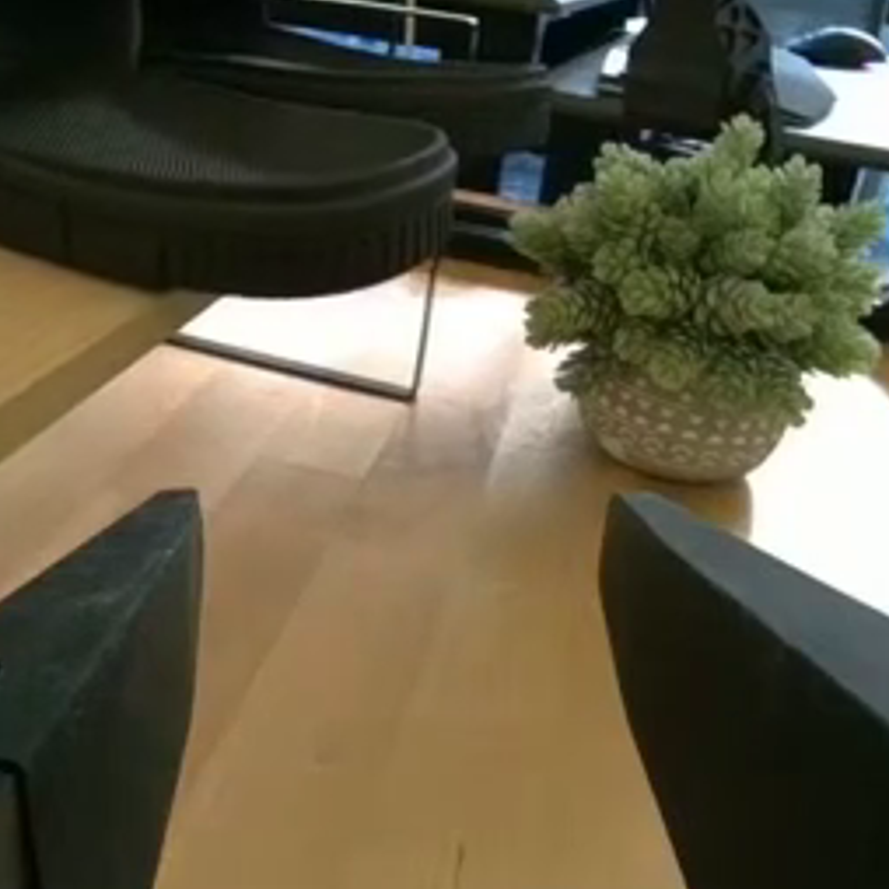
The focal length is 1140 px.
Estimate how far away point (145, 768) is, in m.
0.083
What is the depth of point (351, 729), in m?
0.332
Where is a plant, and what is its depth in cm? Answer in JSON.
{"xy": [705, 267], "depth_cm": 44.6}
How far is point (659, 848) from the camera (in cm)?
30.0
